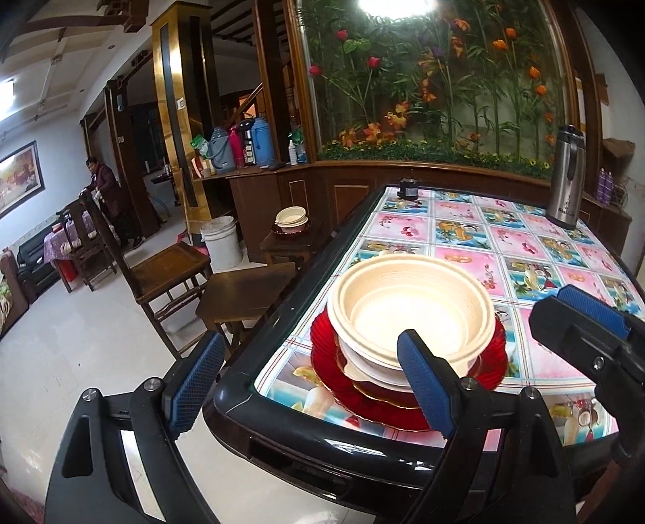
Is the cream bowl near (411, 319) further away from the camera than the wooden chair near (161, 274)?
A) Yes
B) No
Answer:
B) No
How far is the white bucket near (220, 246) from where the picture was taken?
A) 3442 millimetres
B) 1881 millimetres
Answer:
B) 1881 millimetres
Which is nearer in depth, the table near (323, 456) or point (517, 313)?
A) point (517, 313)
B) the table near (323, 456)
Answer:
B) the table near (323, 456)
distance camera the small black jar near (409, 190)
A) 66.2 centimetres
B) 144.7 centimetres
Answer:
A) 66.2 centimetres
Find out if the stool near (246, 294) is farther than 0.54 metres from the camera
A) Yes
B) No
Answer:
A) Yes
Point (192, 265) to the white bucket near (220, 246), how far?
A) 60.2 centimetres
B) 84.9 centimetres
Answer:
B) 84.9 centimetres
